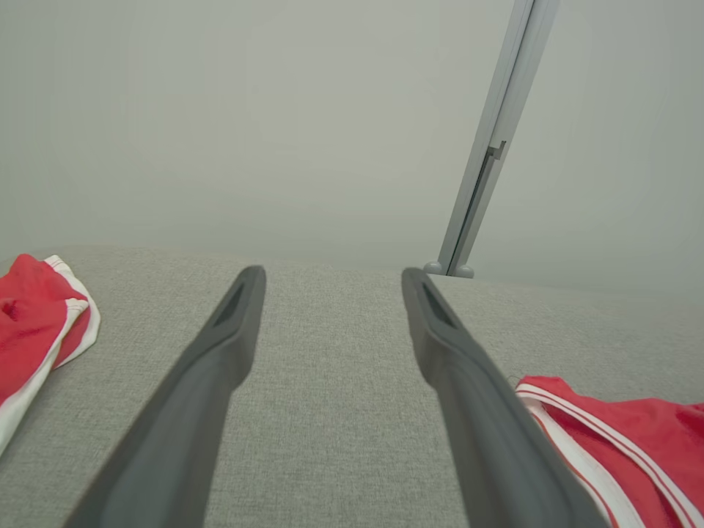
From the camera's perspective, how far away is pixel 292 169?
654mm

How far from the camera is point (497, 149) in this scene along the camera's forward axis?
0.652m

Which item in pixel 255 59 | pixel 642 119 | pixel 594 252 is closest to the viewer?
pixel 255 59

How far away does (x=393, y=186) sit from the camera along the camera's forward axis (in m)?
0.677

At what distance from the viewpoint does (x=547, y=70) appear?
58.7cm

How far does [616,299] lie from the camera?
483 millimetres

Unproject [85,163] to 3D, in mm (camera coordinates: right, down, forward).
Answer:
(-492, -184, 632)

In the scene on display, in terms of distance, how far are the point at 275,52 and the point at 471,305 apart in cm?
49.0

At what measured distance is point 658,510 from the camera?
18.7 centimetres

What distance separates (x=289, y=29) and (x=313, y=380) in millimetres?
538

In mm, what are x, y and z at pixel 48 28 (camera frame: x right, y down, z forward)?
(-483, -375, 523)

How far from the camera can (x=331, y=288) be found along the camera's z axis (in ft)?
1.264

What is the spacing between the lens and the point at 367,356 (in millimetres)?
295

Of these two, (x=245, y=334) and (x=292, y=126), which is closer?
(x=245, y=334)

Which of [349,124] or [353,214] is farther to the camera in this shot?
[353,214]

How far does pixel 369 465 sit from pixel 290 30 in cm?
59.9

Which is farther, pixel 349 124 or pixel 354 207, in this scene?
pixel 354 207

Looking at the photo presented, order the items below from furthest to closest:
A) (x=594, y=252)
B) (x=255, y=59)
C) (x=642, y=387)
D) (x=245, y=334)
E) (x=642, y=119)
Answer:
(x=594, y=252) → (x=642, y=119) → (x=255, y=59) → (x=642, y=387) → (x=245, y=334)

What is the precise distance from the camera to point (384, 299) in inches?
14.95

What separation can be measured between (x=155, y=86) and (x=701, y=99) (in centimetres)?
95.3

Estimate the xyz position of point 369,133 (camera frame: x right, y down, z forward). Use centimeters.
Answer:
(3.2, -23.1, 62.7)

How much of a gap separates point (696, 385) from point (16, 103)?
1.011m

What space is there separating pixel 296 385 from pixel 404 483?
0.311 feet
